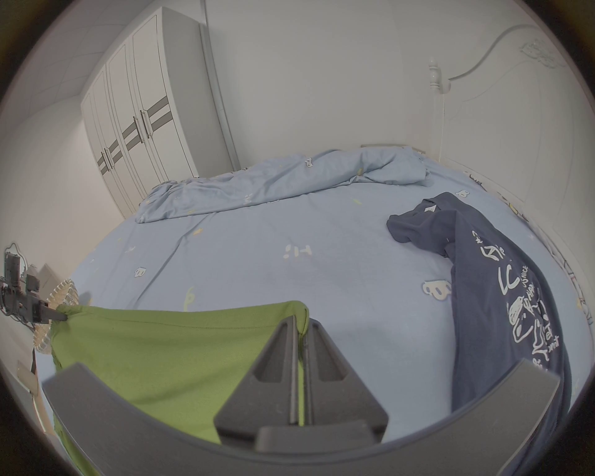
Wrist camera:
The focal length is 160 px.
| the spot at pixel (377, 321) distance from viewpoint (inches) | 6.3 |
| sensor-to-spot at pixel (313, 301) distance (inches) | 7.8 |
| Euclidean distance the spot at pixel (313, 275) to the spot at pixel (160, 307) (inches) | 10.6 |
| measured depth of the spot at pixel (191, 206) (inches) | 21.2 |
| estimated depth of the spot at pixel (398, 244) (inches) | 9.9 |
